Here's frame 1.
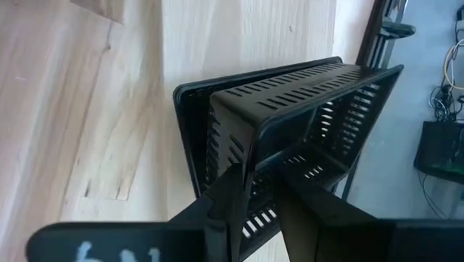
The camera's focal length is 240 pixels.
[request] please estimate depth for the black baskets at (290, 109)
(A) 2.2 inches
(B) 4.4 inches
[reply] B
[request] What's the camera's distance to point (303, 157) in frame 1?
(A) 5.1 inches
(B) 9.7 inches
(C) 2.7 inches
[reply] B
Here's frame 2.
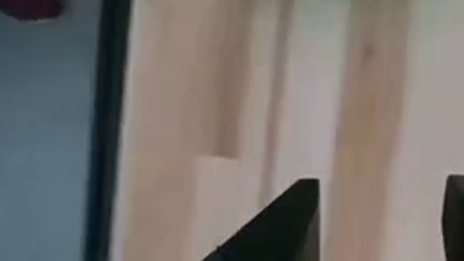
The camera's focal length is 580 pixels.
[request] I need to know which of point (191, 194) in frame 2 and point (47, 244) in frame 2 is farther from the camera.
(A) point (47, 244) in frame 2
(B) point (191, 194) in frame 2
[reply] A
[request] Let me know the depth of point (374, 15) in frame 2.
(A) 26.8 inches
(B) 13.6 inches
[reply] B
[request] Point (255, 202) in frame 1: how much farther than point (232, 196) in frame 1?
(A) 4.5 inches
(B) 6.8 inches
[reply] A
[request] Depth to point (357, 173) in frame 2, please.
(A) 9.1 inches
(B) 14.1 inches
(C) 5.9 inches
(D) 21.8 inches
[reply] B
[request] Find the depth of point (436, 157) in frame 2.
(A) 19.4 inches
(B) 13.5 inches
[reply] B
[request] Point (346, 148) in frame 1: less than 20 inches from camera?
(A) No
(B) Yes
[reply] B
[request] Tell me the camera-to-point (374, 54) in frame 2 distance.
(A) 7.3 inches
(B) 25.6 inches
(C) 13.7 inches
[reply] C
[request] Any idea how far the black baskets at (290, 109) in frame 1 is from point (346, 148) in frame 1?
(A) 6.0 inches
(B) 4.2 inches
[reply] A
